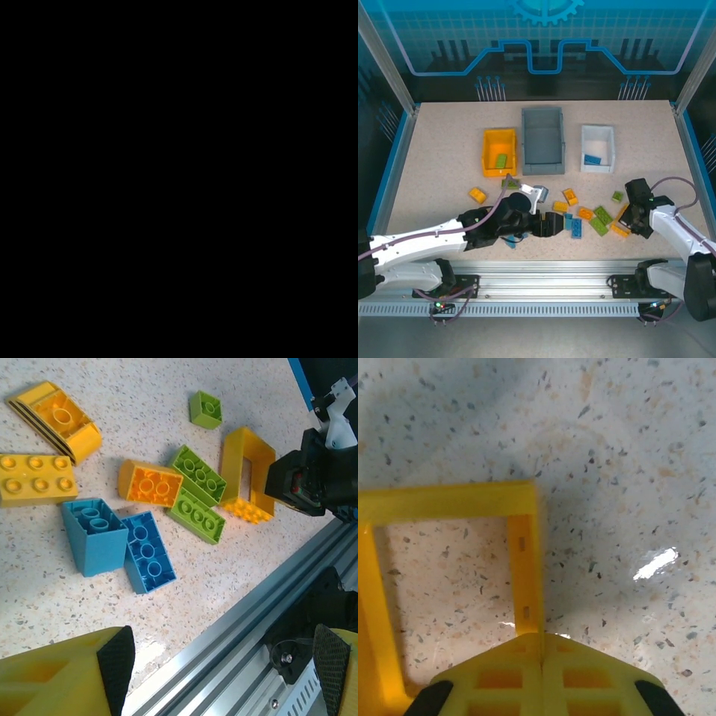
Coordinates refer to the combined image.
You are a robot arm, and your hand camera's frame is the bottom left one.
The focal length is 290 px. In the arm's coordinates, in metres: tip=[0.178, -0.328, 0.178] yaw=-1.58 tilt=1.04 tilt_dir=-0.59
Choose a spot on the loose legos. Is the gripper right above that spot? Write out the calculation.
Loose legos: pixel (150, 552)
Spot straight below the gripper: (71, 637)
Error right in the image: about 0.045 m
Error up in the image: about 0.069 m
Image right, in the arm's axes = (cos(yaw), sin(yaw)) = (cos(-1.58), sin(-1.58)) = (-0.009, -1.000)
Image up, in the arm's axes = (-sin(yaw), cos(yaw)) = (1.000, -0.009)
Move = error right * image right + error up * image up = 0.045 * (-0.009, -1.000) + 0.069 * (1.000, -0.009) = (0.069, -0.046) m
Goal = tip + move = (0.178, -0.328) + (0.069, -0.046) = (0.247, -0.374) m
Distance to move = sqrt(0.069^2 + (-0.046)^2) = 0.083 m
Lined up (within 0.02 m)? 0.083 >= 0.02, so no
